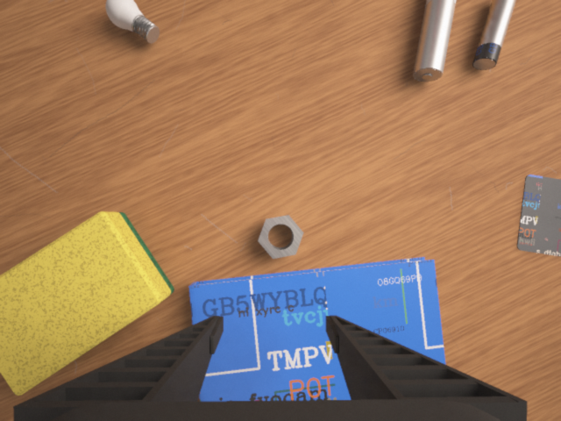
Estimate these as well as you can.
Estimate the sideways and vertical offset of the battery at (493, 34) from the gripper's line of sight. right 14.6 cm, then up 17.0 cm
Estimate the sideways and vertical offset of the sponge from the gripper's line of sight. left 11.5 cm, then up 0.3 cm
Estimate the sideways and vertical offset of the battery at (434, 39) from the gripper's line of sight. right 10.3 cm, then up 16.3 cm
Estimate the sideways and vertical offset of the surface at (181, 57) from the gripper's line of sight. left 6.4 cm, then up 15.7 cm
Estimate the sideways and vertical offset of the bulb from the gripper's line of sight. left 9.0 cm, then up 17.3 cm
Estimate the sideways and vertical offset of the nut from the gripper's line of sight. right 0.6 cm, then up 2.7 cm
